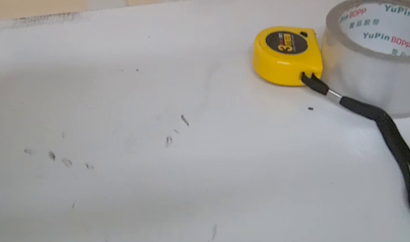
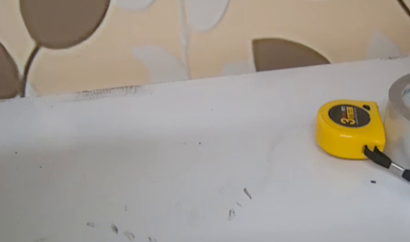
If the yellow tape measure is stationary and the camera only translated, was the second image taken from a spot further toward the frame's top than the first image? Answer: yes
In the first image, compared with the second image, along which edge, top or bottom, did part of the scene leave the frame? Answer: top
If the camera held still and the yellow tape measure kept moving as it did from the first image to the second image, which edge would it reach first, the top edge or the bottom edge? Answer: the bottom edge
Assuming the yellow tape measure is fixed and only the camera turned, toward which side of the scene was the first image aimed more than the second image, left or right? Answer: right
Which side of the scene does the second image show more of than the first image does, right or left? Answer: left
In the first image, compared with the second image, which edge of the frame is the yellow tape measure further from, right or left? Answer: right
